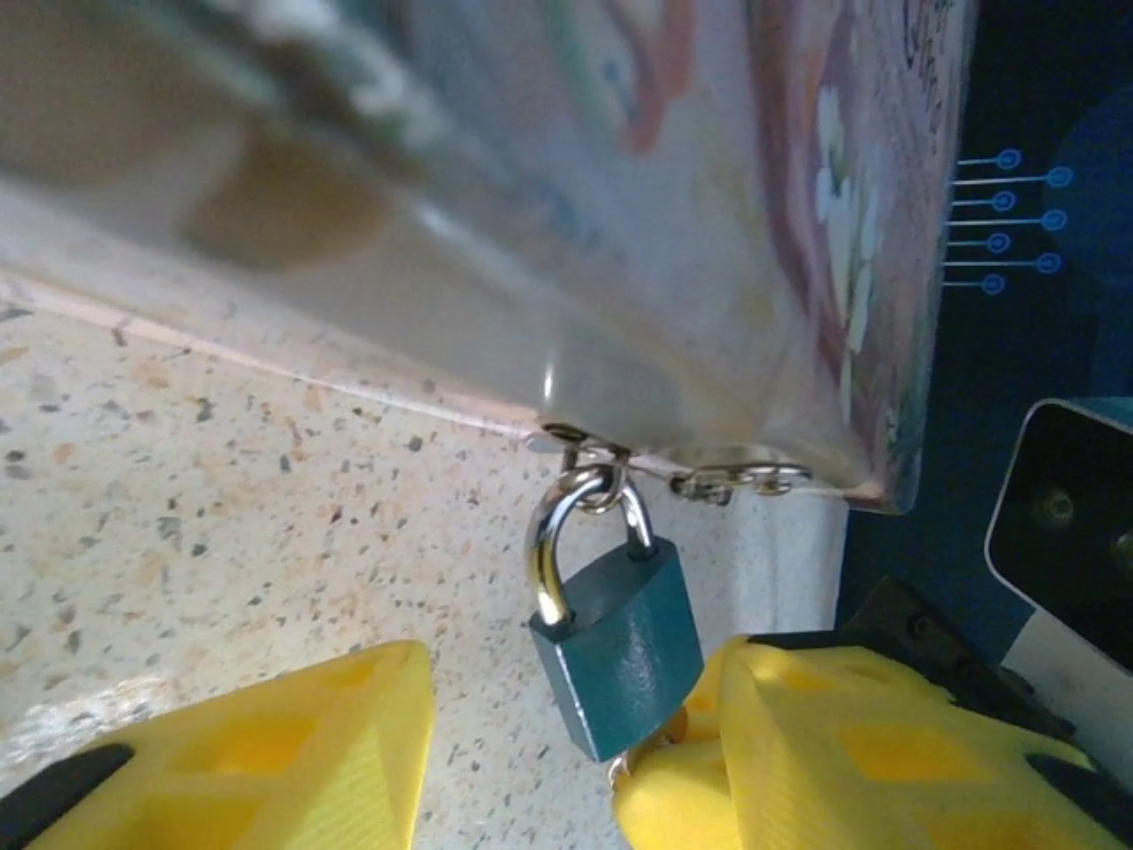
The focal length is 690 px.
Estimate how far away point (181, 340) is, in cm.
9.9
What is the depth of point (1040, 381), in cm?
59.4
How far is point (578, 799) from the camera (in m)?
0.223
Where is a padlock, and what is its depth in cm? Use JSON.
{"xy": [611, 629], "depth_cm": 9.6}
